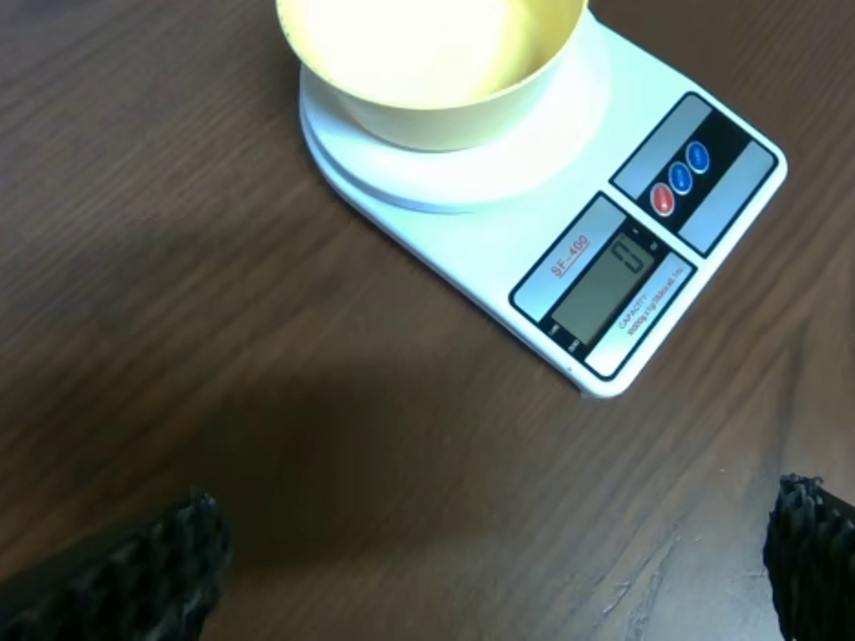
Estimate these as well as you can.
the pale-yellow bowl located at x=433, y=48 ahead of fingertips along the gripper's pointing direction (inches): 9
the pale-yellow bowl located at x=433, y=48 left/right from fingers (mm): 30 left
